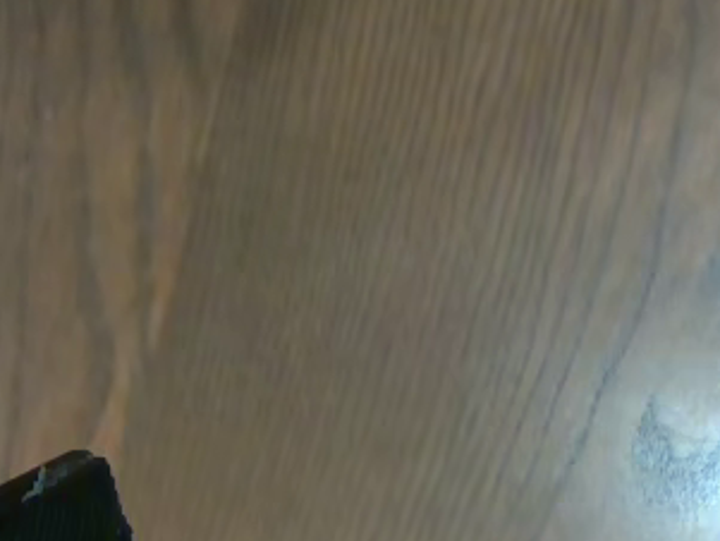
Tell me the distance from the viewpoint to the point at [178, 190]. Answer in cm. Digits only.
29.4
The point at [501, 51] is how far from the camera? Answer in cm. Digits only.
25.1
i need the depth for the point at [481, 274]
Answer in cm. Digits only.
27.2
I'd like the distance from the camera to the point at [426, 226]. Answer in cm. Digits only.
27.3
